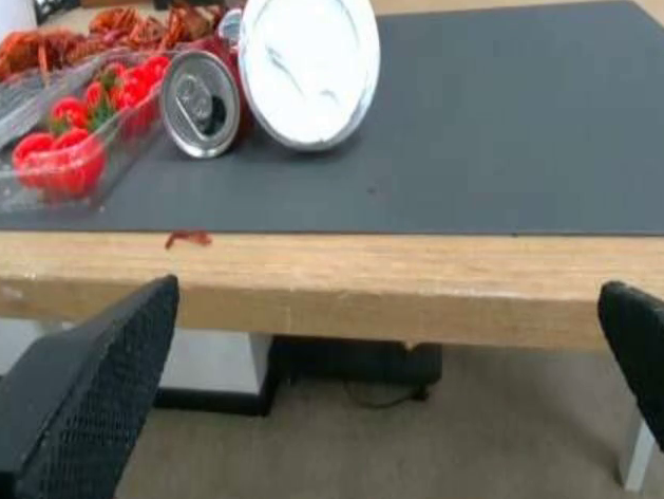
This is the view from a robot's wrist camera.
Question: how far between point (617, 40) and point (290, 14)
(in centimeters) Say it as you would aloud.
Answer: Thirty centimetres

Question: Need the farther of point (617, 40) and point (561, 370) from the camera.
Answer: Point (561, 370)

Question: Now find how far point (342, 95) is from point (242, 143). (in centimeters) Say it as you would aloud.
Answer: Nine centimetres

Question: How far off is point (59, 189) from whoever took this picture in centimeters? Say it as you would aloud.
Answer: Thirty-one centimetres

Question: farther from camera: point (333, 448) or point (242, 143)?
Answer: Point (333, 448)

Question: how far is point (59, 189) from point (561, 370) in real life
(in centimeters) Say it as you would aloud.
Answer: One hundred nineteen centimetres

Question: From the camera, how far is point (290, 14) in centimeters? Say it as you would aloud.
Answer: Thirty centimetres

